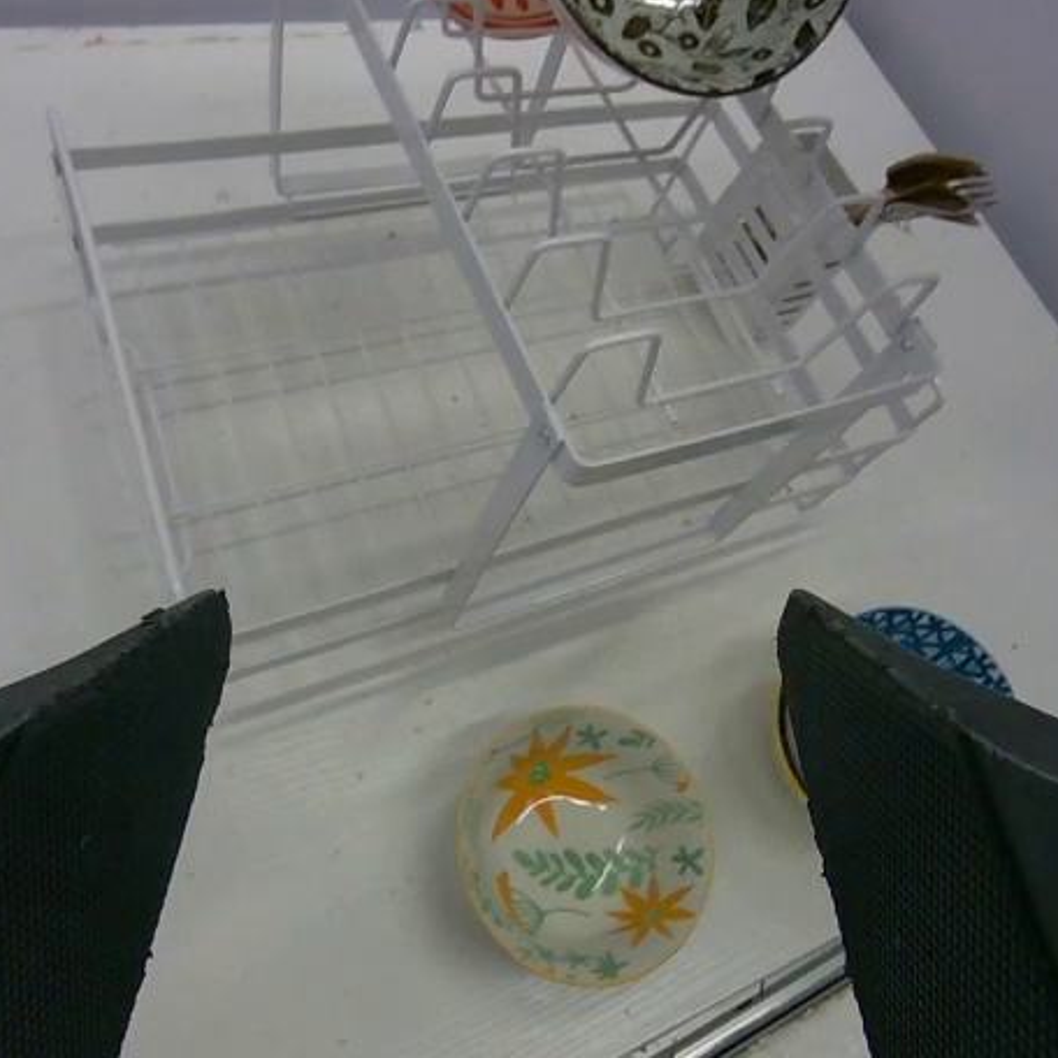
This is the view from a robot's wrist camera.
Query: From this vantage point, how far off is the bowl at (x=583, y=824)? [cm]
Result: Its depth is about 46.0 cm.
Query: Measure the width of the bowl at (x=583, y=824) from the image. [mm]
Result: Probably around 119 mm.
